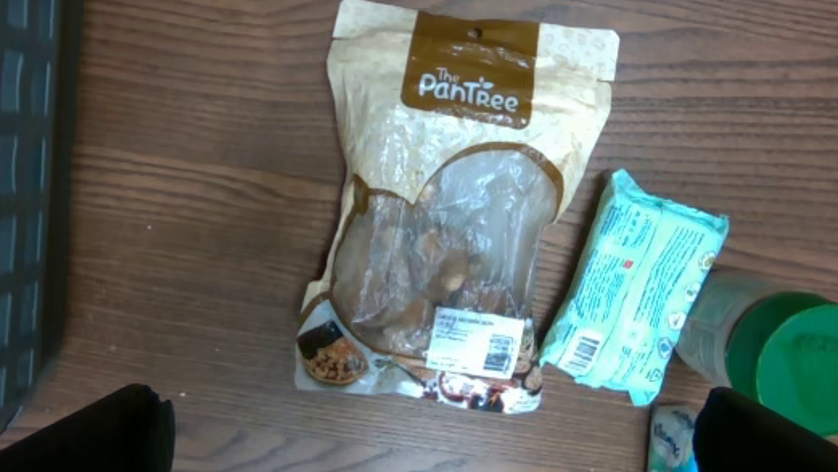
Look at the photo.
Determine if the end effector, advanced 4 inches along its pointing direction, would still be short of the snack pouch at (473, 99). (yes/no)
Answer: Yes
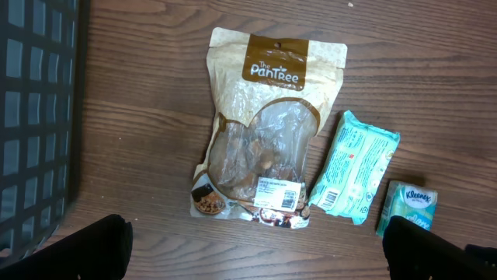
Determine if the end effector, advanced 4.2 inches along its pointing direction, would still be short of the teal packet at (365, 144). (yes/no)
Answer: Yes
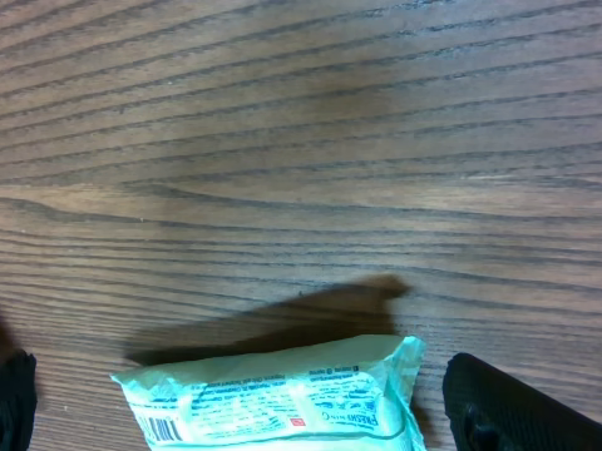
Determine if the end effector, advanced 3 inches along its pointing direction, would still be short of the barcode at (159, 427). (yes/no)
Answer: No
